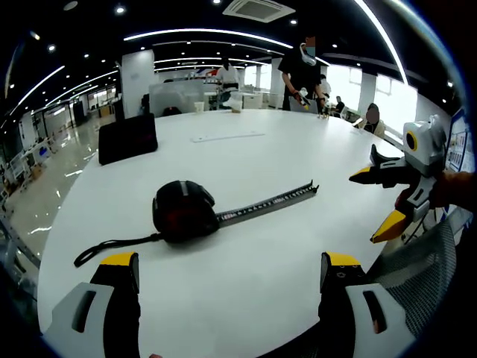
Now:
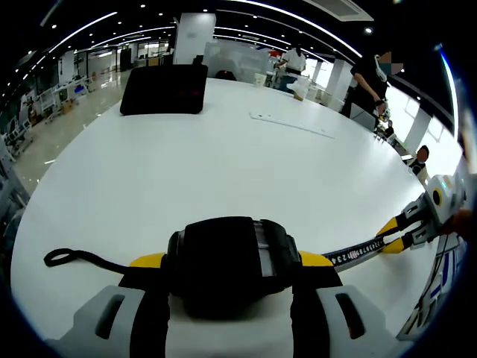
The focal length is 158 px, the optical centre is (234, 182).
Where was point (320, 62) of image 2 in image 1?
[259, 66]
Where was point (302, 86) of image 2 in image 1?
[235, 101]
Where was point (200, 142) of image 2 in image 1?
[161, 169]
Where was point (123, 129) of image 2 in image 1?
[106, 175]
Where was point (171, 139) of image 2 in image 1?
[142, 173]
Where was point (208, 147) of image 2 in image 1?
[166, 170]
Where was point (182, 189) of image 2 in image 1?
hidden
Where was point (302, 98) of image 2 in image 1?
[239, 110]
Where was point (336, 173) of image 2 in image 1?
[264, 158]
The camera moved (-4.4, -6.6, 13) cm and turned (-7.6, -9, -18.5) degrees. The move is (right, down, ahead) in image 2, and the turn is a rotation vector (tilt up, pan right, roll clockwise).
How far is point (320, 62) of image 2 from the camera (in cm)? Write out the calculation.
Match in image 1: (259, 66)
Lens distortion: too large to triangulate
Depth by eye ≈ 428.9 cm
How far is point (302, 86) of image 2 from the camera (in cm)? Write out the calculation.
Match in image 1: (235, 101)
Lens distortion: too large to triangulate
Depth by eye ≈ 73.6 cm
